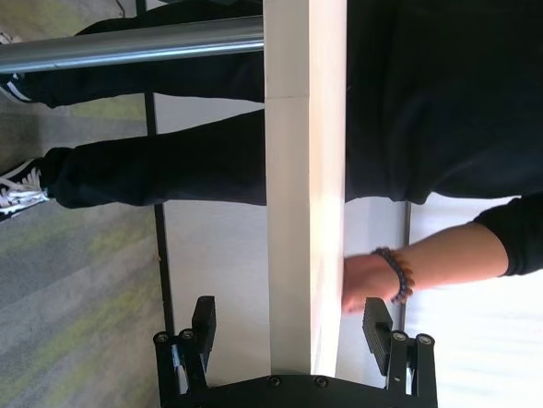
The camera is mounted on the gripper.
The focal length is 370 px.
Operator: Which is farther from the spot the photo was taken from, the surface at (417, 78) or the surface at (352, 163)?
Robot: The surface at (352, 163)
Operator: Which is farther from the spot the photo was taken from, the surface at (122, 168) or the surface at (428, 152)?
Robot: The surface at (122, 168)
Operator: Which is farther from the spot the photo was taken from, the surface at (250, 349) or the surface at (453, 254)?
Robot: The surface at (250, 349)
Operator: Compute the depth of the surface at (495, 236) in camera coordinates.
Robot: About 541 mm
Operator: Let me check the distance from the surface at (428, 152) to the surface at (250, 349).
Robot: About 1251 mm
Operator: Between the surface at (453, 254) and the surface at (495, 236), what's the distance?
Robot: About 75 mm
